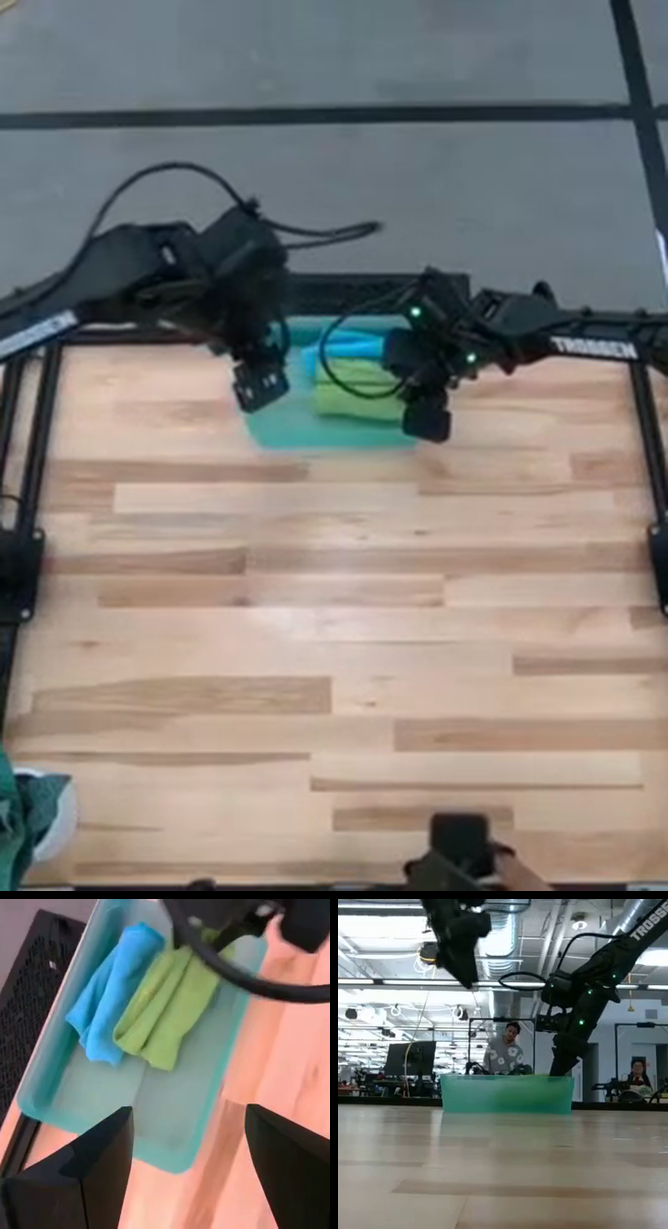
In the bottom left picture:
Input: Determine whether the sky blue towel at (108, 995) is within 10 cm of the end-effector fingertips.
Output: nope
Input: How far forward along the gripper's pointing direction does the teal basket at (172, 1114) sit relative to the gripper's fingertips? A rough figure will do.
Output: Still 20 cm.
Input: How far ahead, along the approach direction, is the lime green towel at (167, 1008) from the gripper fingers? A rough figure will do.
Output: Around 22 cm to go.
